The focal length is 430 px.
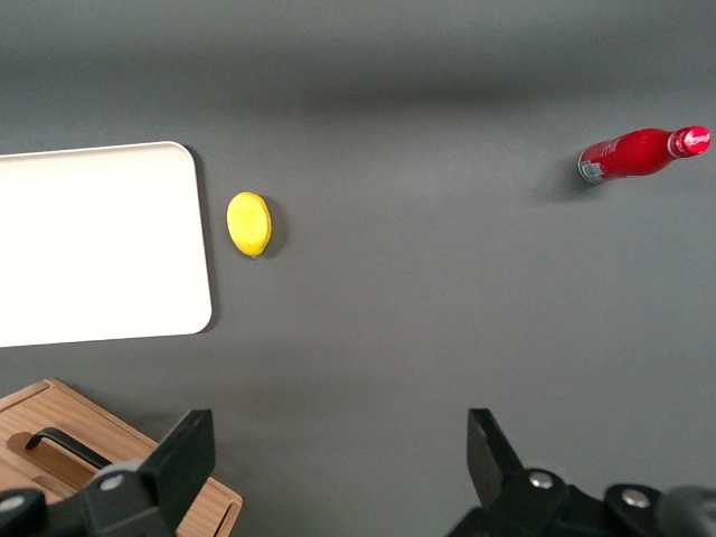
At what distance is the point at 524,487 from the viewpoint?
0.09 meters

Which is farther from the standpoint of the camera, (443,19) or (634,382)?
(634,382)

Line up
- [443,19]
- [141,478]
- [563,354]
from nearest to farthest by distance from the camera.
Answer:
[141,478]
[443,19]
[563,354]

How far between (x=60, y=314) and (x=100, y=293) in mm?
67

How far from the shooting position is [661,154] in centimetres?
44.7

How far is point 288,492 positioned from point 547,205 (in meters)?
0.57

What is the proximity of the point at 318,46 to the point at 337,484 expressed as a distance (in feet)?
2.07

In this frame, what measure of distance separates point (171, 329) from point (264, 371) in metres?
0.15

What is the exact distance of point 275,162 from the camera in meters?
0.59

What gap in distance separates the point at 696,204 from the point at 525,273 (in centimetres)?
25.6

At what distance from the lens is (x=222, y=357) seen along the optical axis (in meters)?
0.63

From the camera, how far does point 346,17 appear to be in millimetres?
569

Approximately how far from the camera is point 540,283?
61.1 centimetres

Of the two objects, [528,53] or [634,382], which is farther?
[634,382]

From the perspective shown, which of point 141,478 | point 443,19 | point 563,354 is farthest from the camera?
point 563,354

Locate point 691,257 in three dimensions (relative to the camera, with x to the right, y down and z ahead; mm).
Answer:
(466, -16, 606)

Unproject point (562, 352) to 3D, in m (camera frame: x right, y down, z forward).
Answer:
(0.289, 0.122, 0.623)

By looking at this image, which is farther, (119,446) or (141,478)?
(119,446)

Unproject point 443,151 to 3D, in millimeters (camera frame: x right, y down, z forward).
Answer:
(110, -161, 590)

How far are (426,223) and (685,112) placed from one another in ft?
1.25

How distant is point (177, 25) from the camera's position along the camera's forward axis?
0.57m

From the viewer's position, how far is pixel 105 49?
575 millimetres

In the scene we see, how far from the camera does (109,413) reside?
63.6 centimetres
